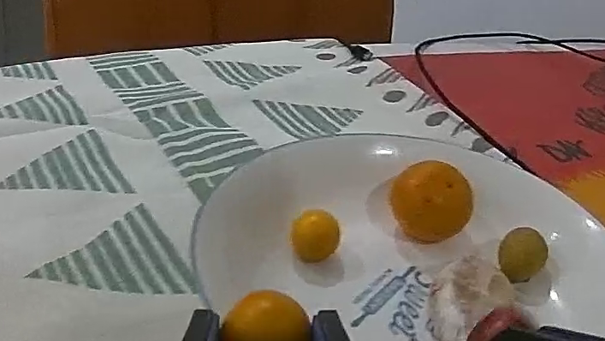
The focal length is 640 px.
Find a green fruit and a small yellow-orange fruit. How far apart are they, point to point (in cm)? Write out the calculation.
Green fruit: pixel (521, 252), depth ≈ 29.2 cm
Small yellow-orange fruit: pixel (316, 235), depth ≈ 29.2 cm
Difference in the image plane ≈ 10.2 cm
Depth difference = 29.2 − 29.2 = 0.0 cm
Distance = √(difference in the image plane² + depth difference²) = √(10.2² + 0.0²) = 10.2 cm
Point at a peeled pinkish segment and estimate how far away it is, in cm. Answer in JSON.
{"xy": [464, 297], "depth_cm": 25.8}
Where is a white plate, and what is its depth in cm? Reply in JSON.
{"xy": [601, 254], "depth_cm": 28.1}
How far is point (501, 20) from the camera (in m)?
1.037
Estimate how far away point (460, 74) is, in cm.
56.7
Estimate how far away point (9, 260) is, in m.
0.277
